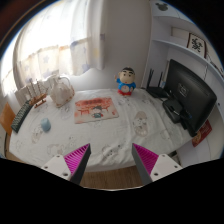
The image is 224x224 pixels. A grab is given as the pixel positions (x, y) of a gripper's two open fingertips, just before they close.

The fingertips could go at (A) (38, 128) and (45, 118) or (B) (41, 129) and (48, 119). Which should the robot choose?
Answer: B

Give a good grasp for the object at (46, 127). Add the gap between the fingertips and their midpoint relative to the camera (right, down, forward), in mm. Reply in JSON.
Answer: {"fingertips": [[41, 130], [51, 120]], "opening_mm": 90, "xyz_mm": [-394, 83, 406]}

